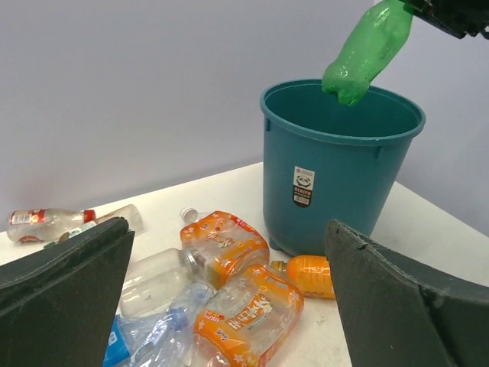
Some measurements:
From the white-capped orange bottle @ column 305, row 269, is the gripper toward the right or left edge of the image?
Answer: Left.
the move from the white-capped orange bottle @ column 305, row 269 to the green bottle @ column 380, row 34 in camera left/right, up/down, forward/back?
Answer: Right 5.3 centimetres, up 30.0 centimetres and back 15.2 centimetres.
